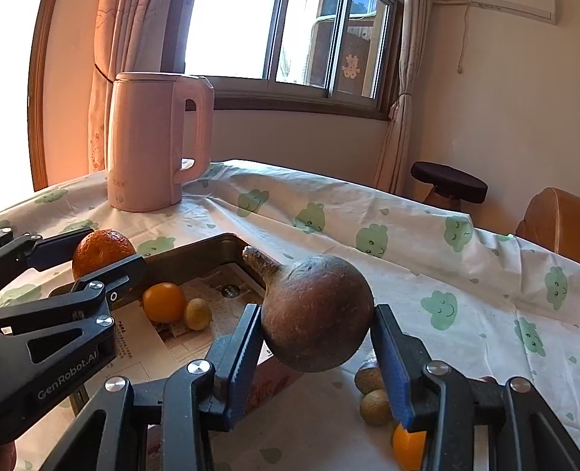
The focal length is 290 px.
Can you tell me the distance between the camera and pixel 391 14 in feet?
5.566

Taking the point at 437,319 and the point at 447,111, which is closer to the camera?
the point at 437,319

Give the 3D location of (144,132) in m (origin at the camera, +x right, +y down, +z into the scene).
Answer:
(-0.217, -0.150, 0.374)

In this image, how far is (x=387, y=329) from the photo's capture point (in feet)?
0.296

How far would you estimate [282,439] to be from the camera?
15.4 cm

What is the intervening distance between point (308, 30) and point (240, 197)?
1.541 meters

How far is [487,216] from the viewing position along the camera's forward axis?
2000 mm

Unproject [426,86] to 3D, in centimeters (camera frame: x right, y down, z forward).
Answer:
(115.4, -130.5, 208.5)

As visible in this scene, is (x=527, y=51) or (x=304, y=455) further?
(x=527, y=51)

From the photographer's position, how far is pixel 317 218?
16.13 inches

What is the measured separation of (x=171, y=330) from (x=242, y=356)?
17.4 centimetres

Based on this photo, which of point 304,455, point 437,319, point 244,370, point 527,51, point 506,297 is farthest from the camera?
point 527,51

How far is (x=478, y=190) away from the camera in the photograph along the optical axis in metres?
1.655

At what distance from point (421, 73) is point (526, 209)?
1.456 m

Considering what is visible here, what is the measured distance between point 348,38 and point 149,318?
2.102m

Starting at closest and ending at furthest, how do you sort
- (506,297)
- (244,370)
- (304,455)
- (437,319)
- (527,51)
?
(244,370), (304,455), (437,319), (506,297), (527,51)

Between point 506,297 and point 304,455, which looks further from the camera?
point 506,297

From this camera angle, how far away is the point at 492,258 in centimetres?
31.6

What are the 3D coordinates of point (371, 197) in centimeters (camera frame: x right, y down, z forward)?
(11.8, -5.6, 41.0)

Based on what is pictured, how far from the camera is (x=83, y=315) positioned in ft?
0.333

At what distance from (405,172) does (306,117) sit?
3.670 feet

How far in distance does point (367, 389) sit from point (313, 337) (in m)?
0.128

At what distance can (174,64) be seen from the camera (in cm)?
96.1
